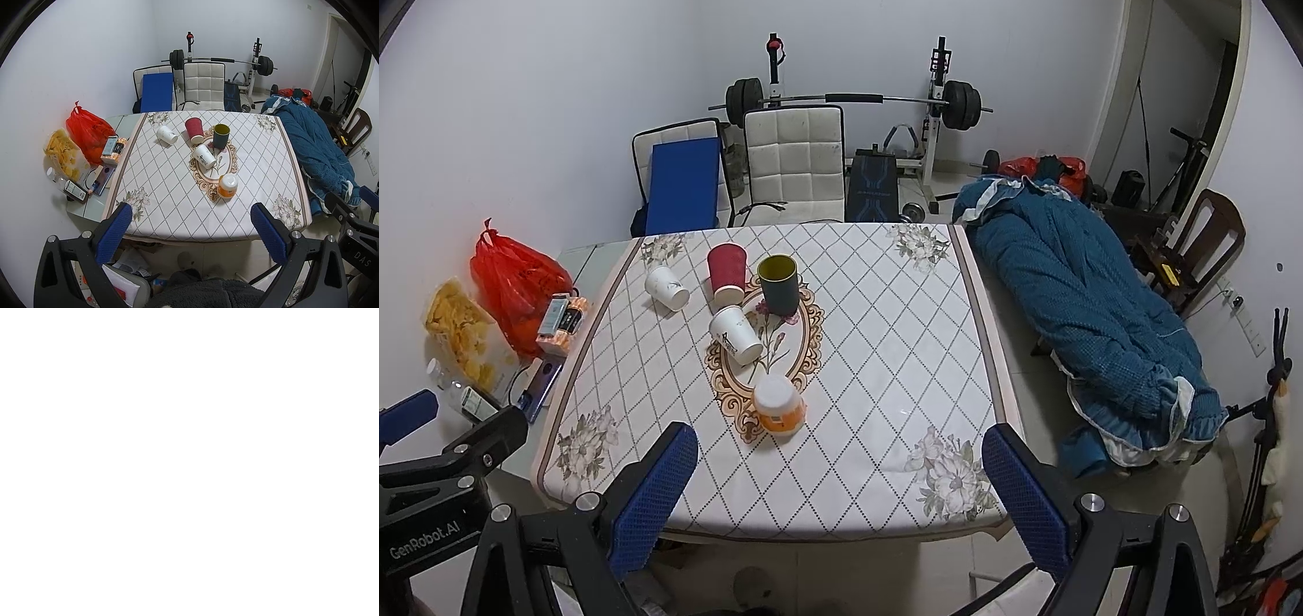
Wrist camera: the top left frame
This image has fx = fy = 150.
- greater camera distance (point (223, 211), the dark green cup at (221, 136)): The dark green cup at (221, 136)
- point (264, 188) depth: 55.9 cm
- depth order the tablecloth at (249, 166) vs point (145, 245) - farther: Point (145, 245)
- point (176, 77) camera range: 207.8 cm
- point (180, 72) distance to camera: 198.8 cm
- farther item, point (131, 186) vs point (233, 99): Point (233, 99)
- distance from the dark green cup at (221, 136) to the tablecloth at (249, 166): 18.7 cm
